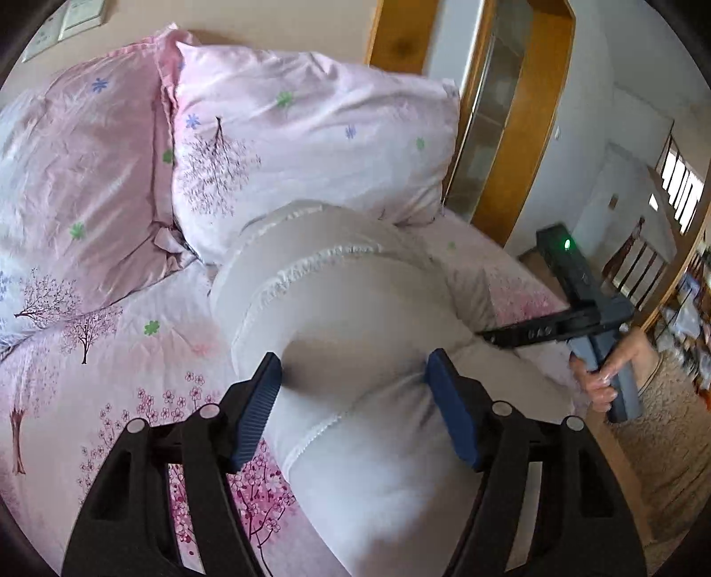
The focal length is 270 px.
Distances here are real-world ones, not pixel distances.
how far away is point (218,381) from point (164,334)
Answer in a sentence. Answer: The distance from point (164,334) to point (218,381) is 10 cm.
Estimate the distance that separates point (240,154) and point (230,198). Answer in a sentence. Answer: The vector from point (240,154) to point (230,198) has a length of 6 cm.
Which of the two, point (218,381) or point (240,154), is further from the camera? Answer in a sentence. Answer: Depth comparison of point (218,381) and point (240,154): the farther is point (240,154).
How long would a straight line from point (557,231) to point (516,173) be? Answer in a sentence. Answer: The segment joining point (557,231) and point (516,173) has a length of 159 cm.
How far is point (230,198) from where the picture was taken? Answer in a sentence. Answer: The depth of point (230,198) is 33 cm.
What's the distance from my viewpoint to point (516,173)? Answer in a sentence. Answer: The distance between the lens and point (516,173) is 137 cm.
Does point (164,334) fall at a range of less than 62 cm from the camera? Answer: yes
